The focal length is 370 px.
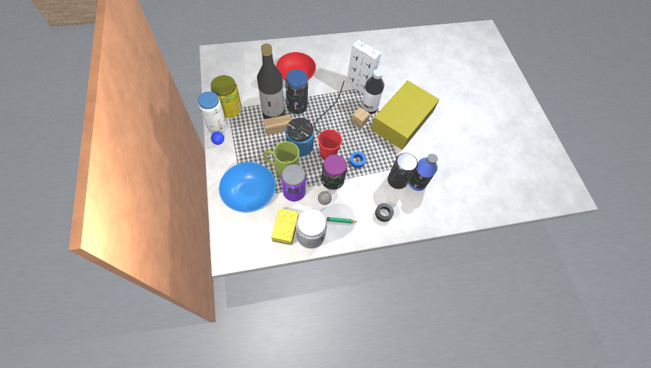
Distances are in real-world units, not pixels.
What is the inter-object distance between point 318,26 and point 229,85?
5.453 ft

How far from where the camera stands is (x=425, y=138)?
4.170 feet

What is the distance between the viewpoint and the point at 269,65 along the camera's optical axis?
1.05m

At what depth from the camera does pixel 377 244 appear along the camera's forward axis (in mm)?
1088

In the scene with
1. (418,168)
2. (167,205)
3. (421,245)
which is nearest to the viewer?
(418,168)

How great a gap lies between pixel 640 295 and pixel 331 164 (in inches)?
73.56

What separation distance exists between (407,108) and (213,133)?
652mm

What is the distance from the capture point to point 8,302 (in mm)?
1671

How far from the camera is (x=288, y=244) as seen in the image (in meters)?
1.07

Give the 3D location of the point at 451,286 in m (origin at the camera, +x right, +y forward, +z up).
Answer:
(0.623, 1.824, -0.509)

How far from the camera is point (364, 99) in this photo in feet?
4.11

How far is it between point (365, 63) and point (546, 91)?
182.9cm

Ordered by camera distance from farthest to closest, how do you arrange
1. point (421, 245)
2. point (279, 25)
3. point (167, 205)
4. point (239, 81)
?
point (279, 25) → point (421, 245) → point (239, 81) → point (167, 205)

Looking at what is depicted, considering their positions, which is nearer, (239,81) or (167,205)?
(167,205)

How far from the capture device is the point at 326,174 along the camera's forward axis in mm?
1086

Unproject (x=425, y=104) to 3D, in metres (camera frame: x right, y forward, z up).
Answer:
(0.340, 1.245, 0.269)

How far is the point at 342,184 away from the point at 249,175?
0.29 meters

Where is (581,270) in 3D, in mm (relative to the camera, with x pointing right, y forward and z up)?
(1326, 1902, -447)

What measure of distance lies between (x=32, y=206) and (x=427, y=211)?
1.96 meters

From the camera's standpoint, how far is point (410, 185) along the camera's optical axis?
3.867 ft

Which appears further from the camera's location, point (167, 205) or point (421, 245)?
point (421, 245)

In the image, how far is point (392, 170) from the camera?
3.671ft

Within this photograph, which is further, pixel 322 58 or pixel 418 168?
pixel 322 58
